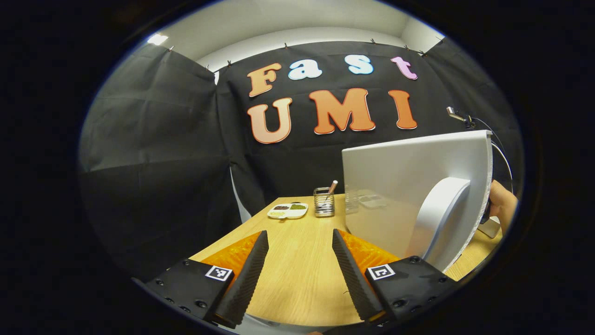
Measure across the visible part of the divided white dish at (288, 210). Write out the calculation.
Physical span ≈ 16.6 cm
Edge pixels: (268, 211), (307, 211)
Span in pixels = 307 - 268 = 39 px
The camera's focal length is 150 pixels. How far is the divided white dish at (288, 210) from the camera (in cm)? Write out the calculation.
Depth = focal length · physical span / span in pixels = 150 · 16.6 / 39 = 63.8 cm
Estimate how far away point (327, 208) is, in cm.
53.4
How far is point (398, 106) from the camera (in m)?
0.70
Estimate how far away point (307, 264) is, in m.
0.26
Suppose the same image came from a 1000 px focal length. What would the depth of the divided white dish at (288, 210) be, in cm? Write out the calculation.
Depth = focal length · physical span / span in pixels = 1000 · 16.6 / 39 = 425.6 cm
